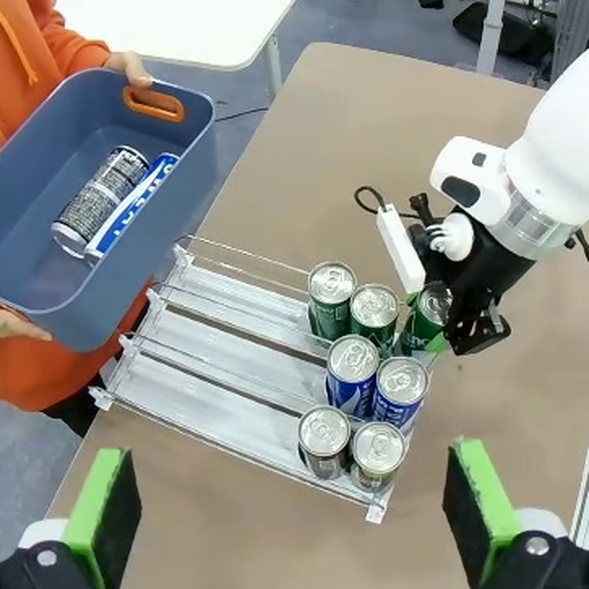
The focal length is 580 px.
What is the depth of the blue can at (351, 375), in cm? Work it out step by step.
Actual size: about 4.7 cm
Edge pixels: (329, 372), (375, 379)
Size in pixels = sqrt((375 - 329)^2 + (379 - 372)^2) = 47 px
Depth = focal length * actual size / size in pixels = 580 * 4.7 / 47 = 58.0 cm
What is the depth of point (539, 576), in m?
0.086
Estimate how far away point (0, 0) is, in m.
0.530
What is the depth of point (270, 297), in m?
0.769
